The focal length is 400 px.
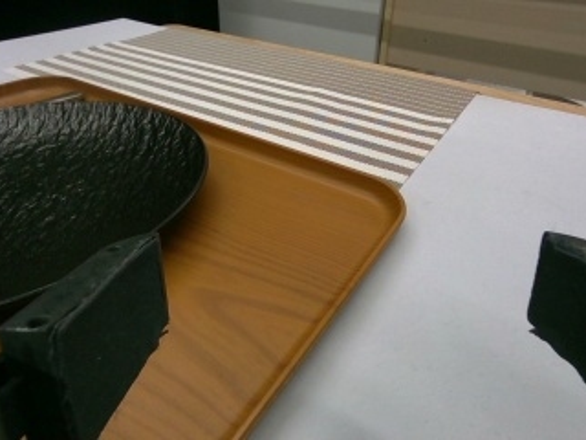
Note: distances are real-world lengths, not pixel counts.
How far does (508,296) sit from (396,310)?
57 mm

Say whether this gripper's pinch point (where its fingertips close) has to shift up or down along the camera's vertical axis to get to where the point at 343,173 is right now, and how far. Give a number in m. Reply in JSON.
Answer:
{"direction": "up", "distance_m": 0.036}

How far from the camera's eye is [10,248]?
0.661 feet

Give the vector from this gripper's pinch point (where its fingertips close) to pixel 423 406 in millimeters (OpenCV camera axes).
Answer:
(34, 62, 32)

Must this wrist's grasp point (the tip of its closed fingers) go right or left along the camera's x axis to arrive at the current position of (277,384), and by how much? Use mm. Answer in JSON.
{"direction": "left", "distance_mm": 20}

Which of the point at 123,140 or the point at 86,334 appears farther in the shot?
the point at 123,140

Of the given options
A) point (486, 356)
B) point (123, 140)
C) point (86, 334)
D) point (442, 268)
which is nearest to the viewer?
point (86, 334)

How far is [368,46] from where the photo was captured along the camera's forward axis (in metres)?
1.453

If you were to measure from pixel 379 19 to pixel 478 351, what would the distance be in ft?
4.790

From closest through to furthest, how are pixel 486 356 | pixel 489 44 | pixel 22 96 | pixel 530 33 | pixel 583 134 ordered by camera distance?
pixel 486 356
pixel 583 134
pixel 22 96
pixel 530 33
pixel 489 44

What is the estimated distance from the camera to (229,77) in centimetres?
42.6

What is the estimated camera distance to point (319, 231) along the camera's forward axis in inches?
8.64

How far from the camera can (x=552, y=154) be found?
0.298 m

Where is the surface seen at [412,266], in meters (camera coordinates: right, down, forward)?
(0.062, 0.024, 0.202)

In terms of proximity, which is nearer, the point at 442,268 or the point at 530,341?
the point at 530,341

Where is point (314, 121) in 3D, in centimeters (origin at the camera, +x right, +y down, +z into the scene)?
(1.8, -8.4, 33.9)

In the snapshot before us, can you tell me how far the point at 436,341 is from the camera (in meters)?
0.166

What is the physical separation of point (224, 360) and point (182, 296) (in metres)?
0.040

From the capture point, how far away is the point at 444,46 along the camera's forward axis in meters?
1.345

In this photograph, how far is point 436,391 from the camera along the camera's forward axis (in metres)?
0.148

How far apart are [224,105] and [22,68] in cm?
25.3

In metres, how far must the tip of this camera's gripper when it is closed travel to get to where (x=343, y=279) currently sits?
0.083

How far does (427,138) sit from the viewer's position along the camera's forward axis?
0.319 m

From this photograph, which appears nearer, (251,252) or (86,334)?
(86,334)

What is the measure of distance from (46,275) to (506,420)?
20.0 cm

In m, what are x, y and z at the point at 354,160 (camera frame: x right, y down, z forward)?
(0.045, -0.043, 0.289)

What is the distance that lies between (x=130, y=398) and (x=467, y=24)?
4.813 ft
